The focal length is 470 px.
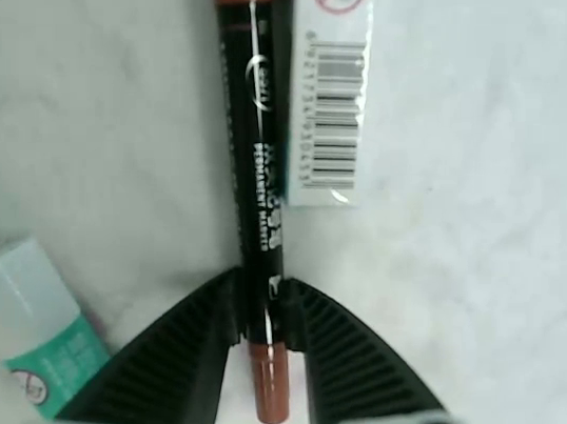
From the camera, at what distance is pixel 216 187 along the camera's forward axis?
0.139m

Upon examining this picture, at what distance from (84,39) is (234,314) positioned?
81mm

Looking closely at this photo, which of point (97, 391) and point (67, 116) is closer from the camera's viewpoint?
point (97, 391)

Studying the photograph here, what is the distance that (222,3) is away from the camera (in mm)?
113

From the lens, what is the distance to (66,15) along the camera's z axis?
0.122 meters

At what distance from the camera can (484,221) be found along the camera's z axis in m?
0.144

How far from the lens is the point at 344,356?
0.332ft

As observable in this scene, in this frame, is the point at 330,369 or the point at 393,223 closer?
the point at 330,369

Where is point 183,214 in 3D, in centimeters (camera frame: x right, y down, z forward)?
(-2.9, 0.1, 14.0)

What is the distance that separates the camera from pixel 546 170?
0.460 ft

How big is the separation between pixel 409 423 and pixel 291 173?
6.6 centimetres

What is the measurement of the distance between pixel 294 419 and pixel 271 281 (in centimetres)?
7.4

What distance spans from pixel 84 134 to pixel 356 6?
0.078 meters

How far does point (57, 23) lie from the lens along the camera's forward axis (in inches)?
4.83

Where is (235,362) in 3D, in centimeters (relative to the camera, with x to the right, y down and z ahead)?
(-1.7, 5.2, 16.4)

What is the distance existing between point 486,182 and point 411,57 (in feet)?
0.142

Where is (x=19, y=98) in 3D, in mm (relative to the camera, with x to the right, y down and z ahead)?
(-70, -30, 127)

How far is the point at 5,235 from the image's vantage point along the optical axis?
0.139m

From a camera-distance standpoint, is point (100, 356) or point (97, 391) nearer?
point (97, 391)

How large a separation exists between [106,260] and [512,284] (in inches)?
5.01

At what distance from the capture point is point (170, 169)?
135mm
